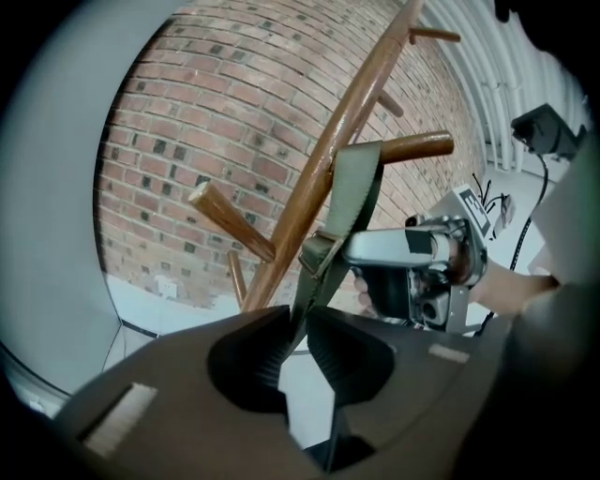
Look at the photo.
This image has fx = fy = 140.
pixel of the peg ... [412, 146]
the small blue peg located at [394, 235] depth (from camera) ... not in this picture
